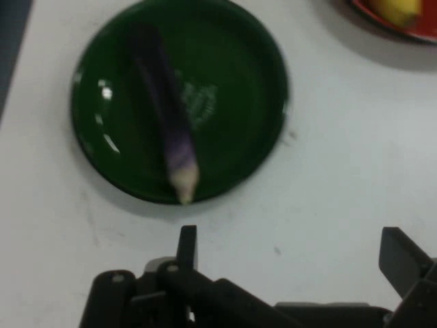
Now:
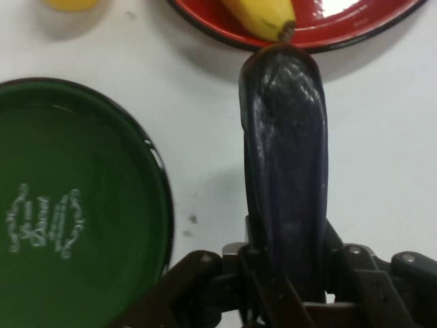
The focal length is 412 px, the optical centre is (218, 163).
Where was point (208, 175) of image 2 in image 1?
[311, 102]
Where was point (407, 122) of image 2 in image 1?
out of view
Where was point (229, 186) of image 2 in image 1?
[325, 113]
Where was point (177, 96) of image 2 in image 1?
[309, 40]
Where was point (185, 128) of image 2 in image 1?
[306, 63]
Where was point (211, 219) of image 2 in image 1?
[302, 131]
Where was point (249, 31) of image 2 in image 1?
[380, 11]
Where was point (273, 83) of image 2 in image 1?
out of view
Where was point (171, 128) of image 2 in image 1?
[296, 60]
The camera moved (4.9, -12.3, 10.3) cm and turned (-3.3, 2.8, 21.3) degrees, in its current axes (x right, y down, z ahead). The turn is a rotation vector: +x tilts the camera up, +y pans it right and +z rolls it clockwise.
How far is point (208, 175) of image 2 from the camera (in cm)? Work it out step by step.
In image 1: (311, 102)
Lens distortion: small
With the camera's turn undone = (311, 102) rotated by (3.3, -2.8, -21.3) degrees = (259, 52)
Shift in y = 52 − 175 = -123 px
Pixels from centre = 52 − 163 = -111 px
Depth = (focal length × move down − pixels from centre × move ahead) / shift = (412 × (-12.3) − (-111) × 10.3) / (-123) = (-5067.6 − (-1143.3)) / (-123) = -3924.3 / (-123) = 31.9 cm
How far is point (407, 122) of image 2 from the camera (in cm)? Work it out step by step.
In image 1: out of view, so can't triangulate
Estimated depth ≈ 30.5 cm
